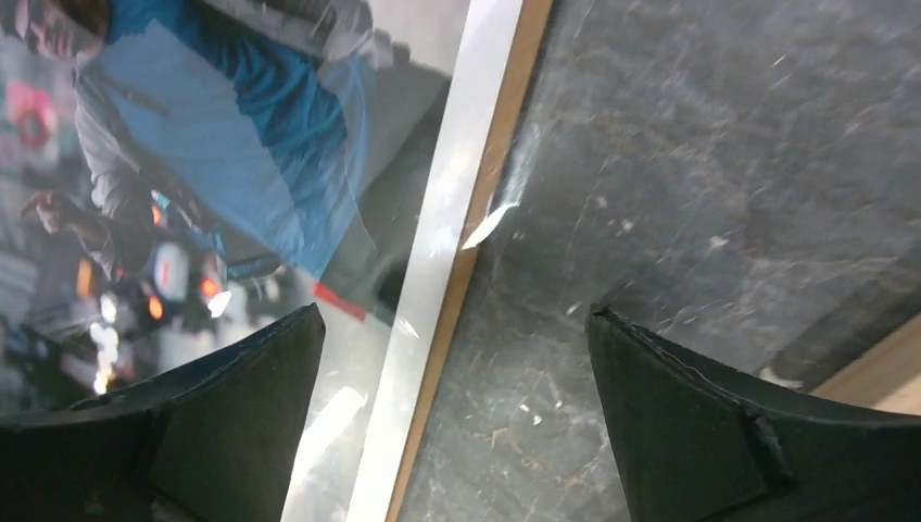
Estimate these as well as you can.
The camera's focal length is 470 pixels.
In the pointing direction, the distance still to close between the jaws and the brown backing board seen at <526, 40> is 2.4 inches.
Aligning the TCP with the brown backing board seen at <526, 40> requires a shift to the right.
